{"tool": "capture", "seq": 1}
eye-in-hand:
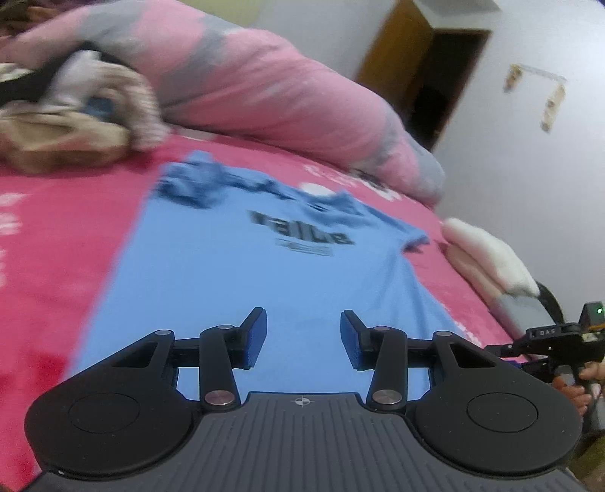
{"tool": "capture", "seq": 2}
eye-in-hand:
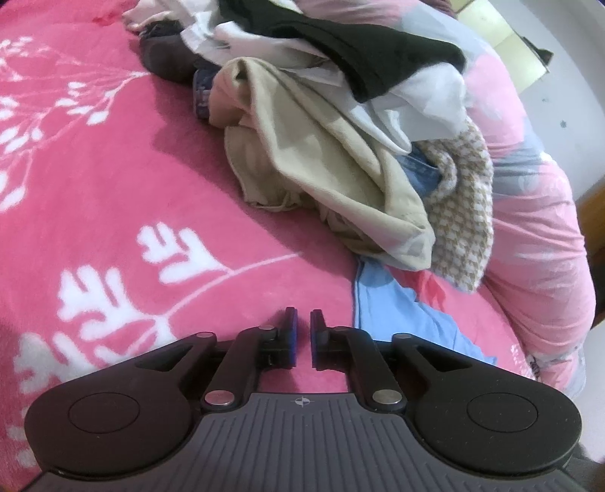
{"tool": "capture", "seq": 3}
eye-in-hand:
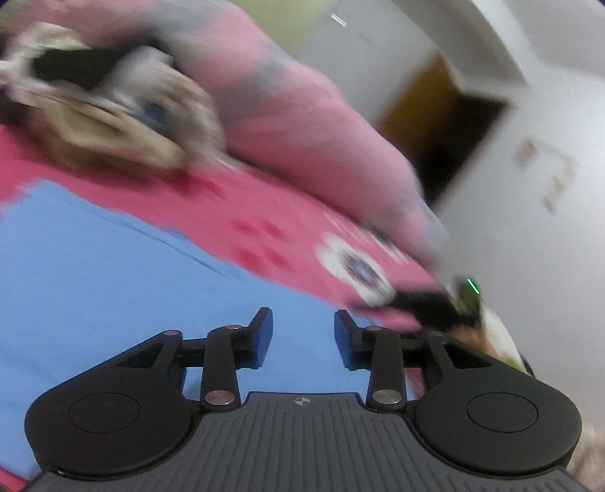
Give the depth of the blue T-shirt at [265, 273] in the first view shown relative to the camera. approx. 32.0 cm
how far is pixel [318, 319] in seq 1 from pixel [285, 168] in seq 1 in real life approx. 46.6 cm
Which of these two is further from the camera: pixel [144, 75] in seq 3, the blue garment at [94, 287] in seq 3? pixel [144, 75] in seq 3
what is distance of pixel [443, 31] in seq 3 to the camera approx. 203.1 cm
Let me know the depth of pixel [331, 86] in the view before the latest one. approx. 14.9 cm
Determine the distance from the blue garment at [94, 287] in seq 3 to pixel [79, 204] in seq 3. approx. 11.0 cm
